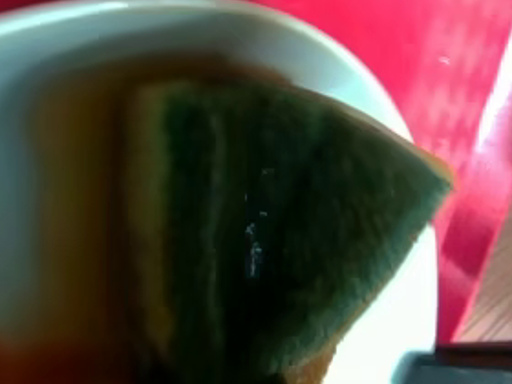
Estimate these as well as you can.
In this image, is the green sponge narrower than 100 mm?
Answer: Yes.
